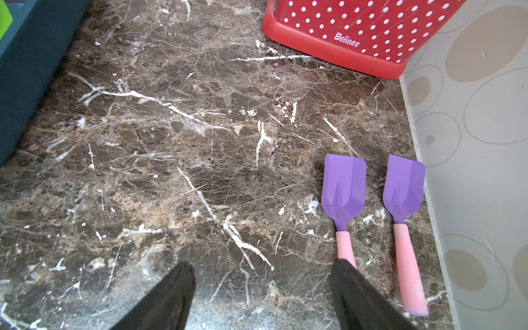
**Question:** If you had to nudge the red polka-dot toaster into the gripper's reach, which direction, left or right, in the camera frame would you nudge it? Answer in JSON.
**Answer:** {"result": "left"}

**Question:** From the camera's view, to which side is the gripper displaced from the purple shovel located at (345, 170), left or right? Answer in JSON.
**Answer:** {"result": "left"}

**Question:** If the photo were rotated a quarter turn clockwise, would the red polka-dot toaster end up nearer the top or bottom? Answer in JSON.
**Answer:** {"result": "bottom"}

